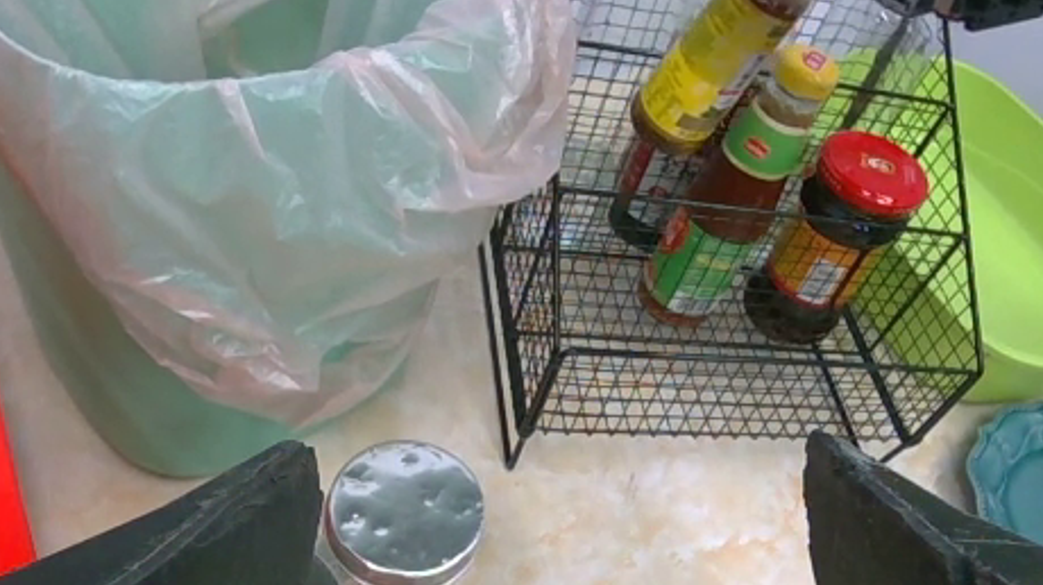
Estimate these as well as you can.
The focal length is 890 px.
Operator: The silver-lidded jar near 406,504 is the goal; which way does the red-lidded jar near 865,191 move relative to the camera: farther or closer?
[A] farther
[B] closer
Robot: [B] closer
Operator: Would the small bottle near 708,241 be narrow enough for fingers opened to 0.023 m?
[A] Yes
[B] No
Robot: [B] No
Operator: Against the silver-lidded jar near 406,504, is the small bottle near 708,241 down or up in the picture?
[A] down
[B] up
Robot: [B] up
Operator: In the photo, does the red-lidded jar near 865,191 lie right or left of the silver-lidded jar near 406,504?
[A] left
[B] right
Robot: [B] right
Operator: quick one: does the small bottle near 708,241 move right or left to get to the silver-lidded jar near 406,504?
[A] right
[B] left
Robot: [B] left
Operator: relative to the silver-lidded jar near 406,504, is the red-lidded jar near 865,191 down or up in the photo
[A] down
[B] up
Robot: [B] up
